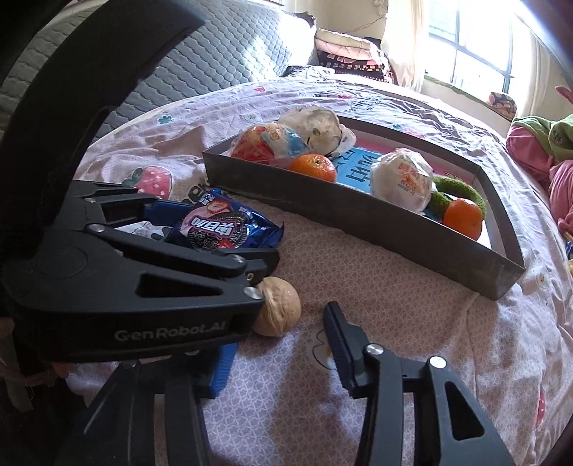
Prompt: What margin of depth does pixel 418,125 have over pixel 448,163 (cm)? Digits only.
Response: 15.5

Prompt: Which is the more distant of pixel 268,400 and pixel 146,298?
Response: pixel 268,400

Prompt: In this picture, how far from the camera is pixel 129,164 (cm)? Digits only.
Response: 23.8

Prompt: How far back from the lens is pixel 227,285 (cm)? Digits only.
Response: 7.3

